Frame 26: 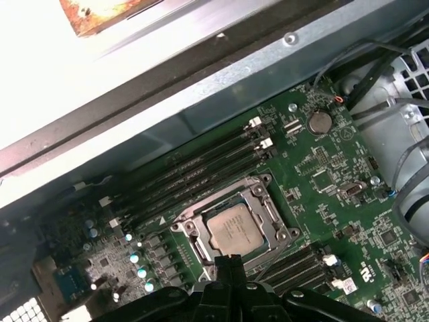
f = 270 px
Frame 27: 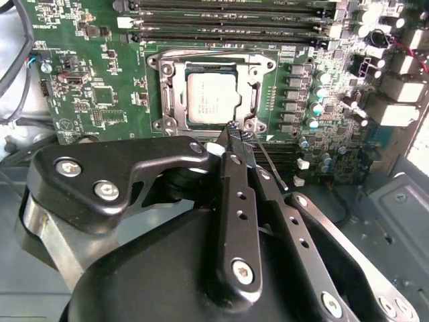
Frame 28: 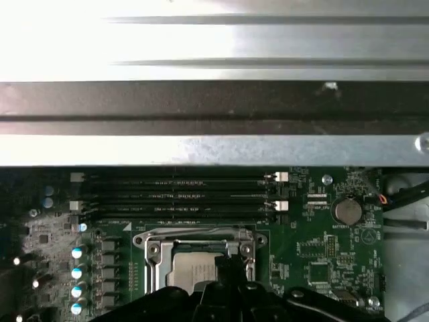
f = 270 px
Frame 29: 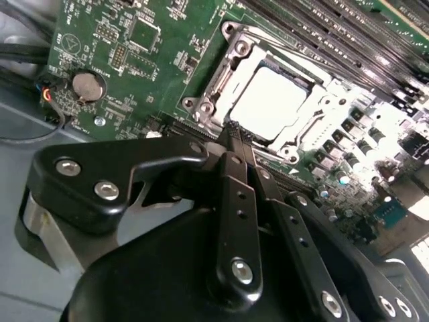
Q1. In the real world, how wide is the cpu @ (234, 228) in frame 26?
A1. approximately 1.7 inches

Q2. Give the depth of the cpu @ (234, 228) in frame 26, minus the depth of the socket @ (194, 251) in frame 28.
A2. 1.5 inches

